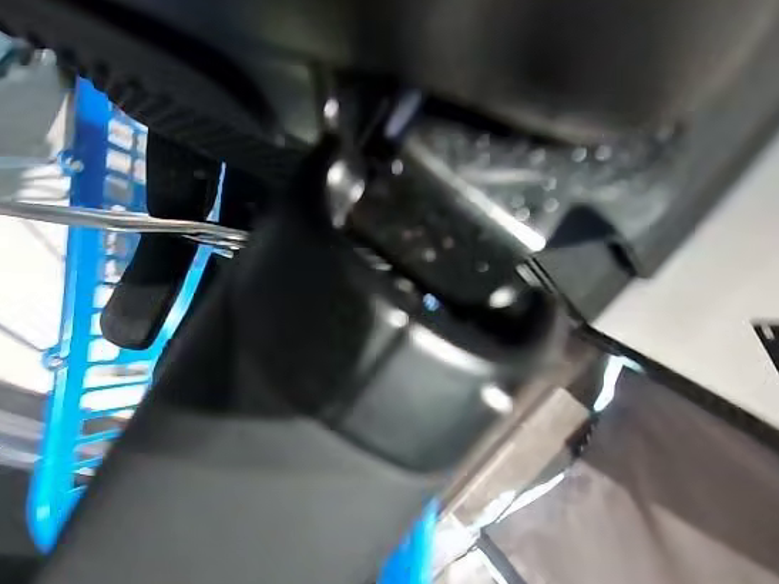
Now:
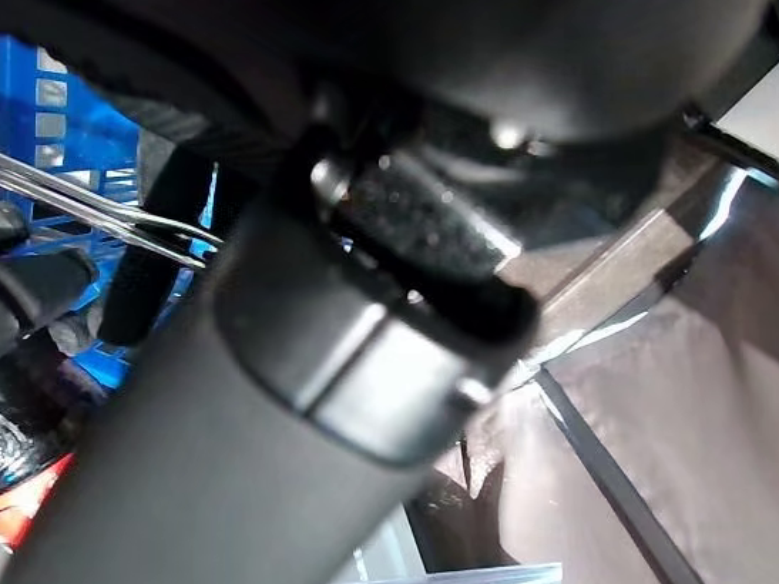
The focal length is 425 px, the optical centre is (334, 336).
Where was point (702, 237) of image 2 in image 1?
[596, 409]
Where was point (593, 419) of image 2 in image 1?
out of view
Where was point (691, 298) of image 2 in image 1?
[598, 462]
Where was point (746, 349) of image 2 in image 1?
[656, 510]
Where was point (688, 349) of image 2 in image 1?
[607, 511]
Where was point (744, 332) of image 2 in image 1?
[649, 494]
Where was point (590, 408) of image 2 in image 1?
[535, 577]
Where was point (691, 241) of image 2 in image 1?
[588, 413]
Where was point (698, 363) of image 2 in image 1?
[619, 525]
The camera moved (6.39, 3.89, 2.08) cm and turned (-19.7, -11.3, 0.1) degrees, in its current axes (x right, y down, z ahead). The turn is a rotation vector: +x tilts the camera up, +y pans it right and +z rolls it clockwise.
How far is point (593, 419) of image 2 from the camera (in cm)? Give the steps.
Same point in image 1: out of view, so can't triangulate
Estimated depth: about 85.3 cm
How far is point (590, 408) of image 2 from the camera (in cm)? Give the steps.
Same point in image 1: (535, 577)
Lens distortion: small
Corrected for the turn = (535, 577) rotated by (19.7, 11.3, -0.1) degrees = (615, 425)
Disparity in x = 615 - 590 = 25 px
Pixels from centre = 615 - 334 = 281 px
Depth = (focal length * move right - pixels from centre * move ahead) / disparity = (425 * 6.39 - 281 * 2.08) / 25 = (2715.75 - 584.48) / 25 = 2131.27 / 25 = 85.3 cm
